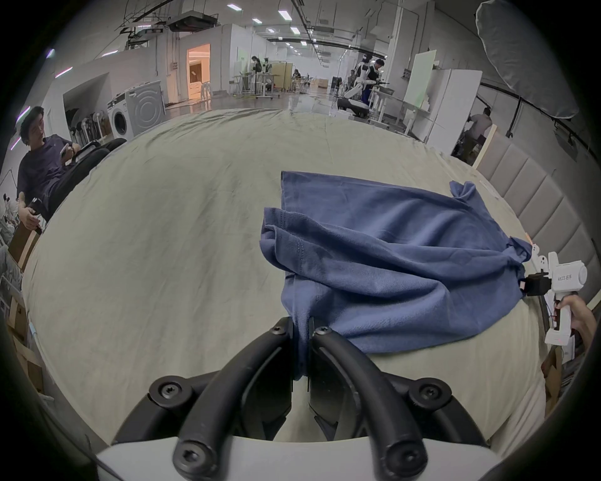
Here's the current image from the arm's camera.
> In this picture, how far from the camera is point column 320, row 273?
151 millimeters.
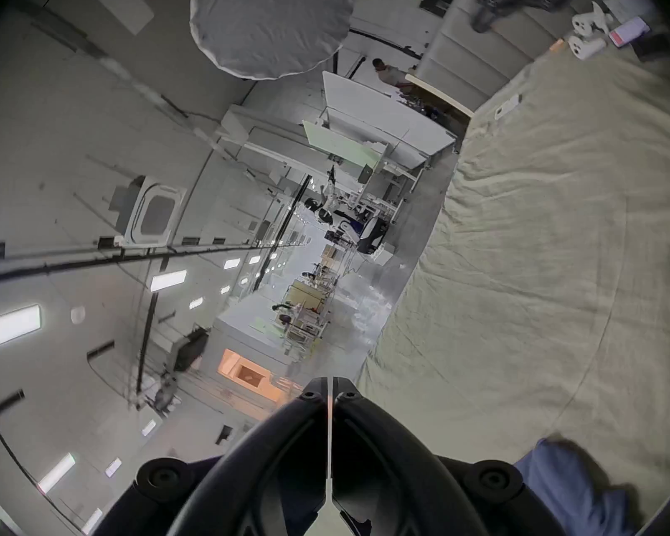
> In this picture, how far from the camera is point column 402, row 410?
514 millimeters.
